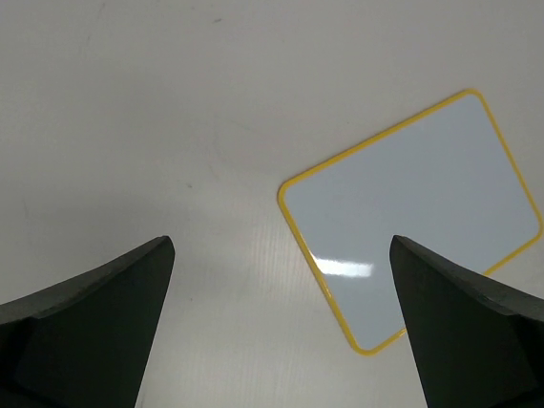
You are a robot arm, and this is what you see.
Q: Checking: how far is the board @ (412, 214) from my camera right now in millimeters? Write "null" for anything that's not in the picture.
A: about 430 millimeters
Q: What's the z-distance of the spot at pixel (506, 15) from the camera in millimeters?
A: about 492 millimeters
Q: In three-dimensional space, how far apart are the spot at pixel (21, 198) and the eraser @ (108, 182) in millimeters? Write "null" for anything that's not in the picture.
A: null
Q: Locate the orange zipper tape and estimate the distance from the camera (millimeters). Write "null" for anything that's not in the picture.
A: null
